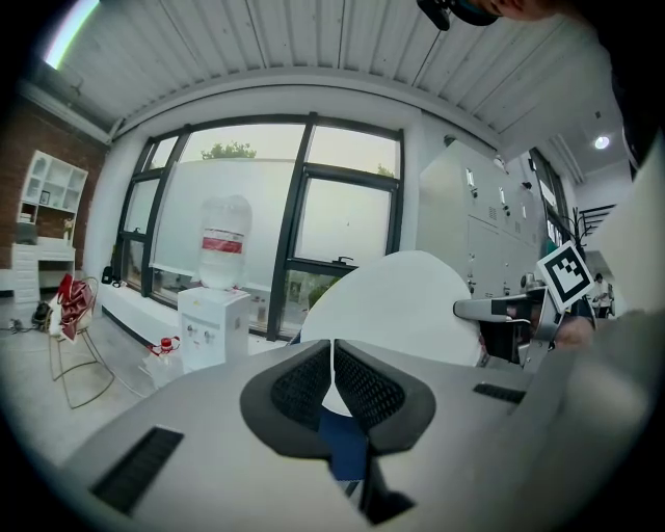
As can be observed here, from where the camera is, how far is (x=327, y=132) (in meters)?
1.398

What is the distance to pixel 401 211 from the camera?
1316 mm

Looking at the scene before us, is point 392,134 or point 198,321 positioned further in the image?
point 392,134

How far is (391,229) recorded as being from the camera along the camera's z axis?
1.335 metres

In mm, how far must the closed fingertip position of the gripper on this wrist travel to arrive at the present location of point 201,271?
868

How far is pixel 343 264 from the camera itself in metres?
1.337

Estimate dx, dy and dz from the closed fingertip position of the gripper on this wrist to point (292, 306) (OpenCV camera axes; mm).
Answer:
(-381, 341, 1270)

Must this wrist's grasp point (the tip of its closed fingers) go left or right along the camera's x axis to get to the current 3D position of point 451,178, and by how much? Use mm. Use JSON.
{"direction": "right", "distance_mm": 648}

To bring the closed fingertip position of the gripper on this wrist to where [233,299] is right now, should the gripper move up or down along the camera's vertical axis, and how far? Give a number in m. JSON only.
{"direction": "down", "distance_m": 0.135}

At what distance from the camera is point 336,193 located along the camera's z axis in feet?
4.425

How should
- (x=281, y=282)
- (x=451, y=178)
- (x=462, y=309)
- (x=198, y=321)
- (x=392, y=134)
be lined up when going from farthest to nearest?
1. (x=392, y=134)
2. (x=281, y=282)
3. (x=451, y=178)
4. (x=198, y=321)
5. (x=462, y=309)

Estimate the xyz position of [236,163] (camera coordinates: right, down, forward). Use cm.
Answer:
(-101.3, -103.6, 133.2)

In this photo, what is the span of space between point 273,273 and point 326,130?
157.8 centimetres

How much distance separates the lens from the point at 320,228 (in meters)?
1.346

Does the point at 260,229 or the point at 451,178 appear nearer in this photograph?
the point at 451,178

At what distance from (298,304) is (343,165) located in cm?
138.7

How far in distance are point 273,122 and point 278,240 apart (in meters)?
1.391

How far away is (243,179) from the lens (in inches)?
52.42

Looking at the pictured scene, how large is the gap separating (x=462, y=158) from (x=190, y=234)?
2310mm

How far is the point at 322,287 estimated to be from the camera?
4.568 ft

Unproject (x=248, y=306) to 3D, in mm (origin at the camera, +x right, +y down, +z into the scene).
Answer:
(-512, 262, 869)

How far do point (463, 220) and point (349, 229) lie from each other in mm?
889

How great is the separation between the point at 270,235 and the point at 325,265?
1.840 feet

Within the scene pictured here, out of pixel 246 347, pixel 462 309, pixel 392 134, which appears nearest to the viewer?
pixel 462 309

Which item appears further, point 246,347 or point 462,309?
point 246,347

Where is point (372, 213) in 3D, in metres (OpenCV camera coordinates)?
(0.351, -0.445, 1.364)

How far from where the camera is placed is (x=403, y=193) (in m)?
1.312
